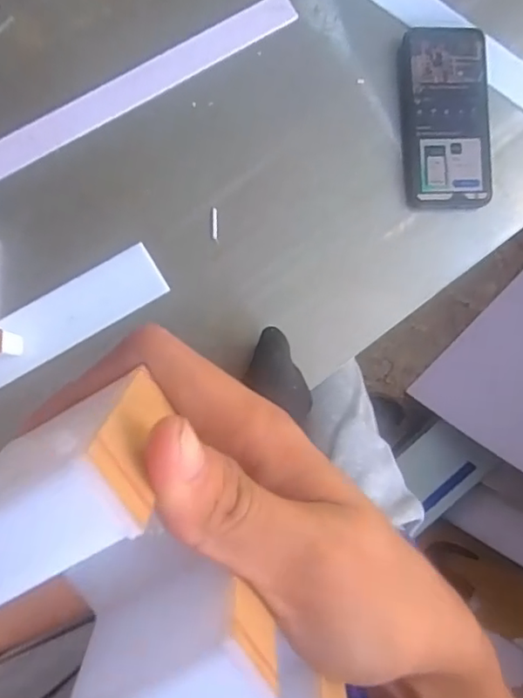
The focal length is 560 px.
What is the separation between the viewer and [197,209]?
0.51m

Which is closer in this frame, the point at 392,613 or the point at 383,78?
the point at 392,613

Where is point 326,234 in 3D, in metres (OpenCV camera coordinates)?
(0.061, -0.106, 0.525)

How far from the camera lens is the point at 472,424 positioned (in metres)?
1.22

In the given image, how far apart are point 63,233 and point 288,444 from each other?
0.41 meters

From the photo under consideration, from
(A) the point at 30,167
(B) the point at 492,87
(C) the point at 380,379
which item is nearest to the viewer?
(A) the point at 30,167

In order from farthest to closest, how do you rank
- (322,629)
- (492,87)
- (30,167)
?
(492,87) > (30,167) > (322,629)

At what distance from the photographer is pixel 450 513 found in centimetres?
117.6

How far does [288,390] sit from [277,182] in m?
0.20

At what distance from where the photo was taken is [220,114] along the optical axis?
520 millimetres

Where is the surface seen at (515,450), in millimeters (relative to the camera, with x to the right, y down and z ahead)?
(529, 212, 1145)

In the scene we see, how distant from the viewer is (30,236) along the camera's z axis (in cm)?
49.4

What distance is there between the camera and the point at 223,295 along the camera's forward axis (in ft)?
1.67

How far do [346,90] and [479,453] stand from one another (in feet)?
2.94

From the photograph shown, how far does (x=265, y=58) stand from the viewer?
1.724 feet

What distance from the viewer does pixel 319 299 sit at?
1.724 feet

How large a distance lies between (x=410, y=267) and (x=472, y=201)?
0.08 meters

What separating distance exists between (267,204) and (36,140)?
20.3 centimetres

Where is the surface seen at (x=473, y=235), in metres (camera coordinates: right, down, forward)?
(0.202, -0.108, 0.532)

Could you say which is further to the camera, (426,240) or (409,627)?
(426,240)

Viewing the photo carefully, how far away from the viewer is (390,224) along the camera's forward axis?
20.83 inches

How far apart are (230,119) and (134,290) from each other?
0.18m
